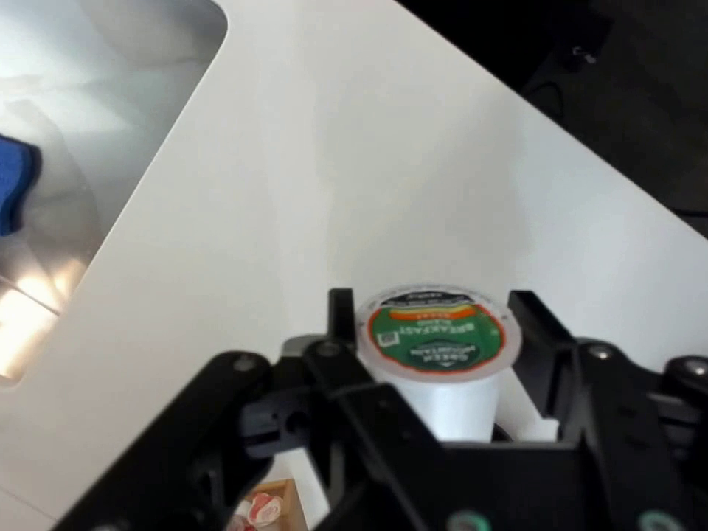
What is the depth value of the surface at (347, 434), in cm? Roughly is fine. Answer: 9 cm
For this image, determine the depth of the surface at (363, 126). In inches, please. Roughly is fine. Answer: 18 in
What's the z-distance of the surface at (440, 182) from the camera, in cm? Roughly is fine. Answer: 46 cm
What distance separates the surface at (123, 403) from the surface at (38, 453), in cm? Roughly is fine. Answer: 10 cm
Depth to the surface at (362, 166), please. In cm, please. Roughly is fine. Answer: 46 cm
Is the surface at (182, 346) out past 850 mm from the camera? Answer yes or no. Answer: No
